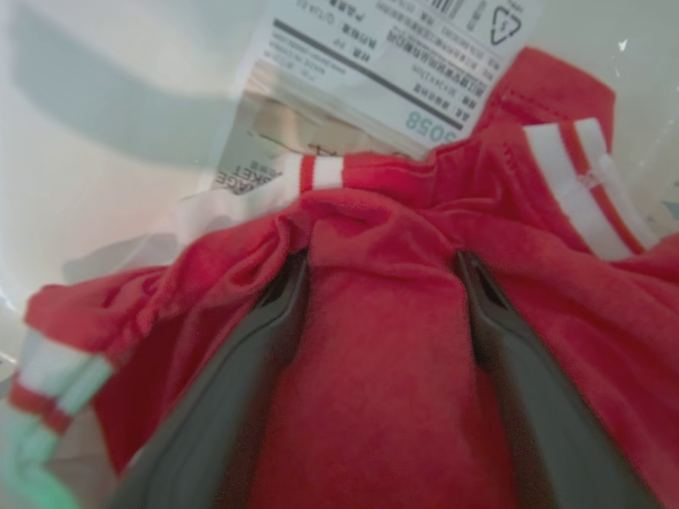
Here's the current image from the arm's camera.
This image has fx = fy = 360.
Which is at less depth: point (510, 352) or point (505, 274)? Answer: point (510, 352)
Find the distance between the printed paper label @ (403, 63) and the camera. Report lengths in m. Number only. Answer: 0.100
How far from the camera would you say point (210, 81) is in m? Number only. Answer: 0.100
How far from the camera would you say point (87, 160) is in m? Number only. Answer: 0.104
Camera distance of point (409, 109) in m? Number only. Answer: 0.105
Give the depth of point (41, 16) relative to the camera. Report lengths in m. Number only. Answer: 0.085
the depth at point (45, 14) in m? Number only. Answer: 0.086
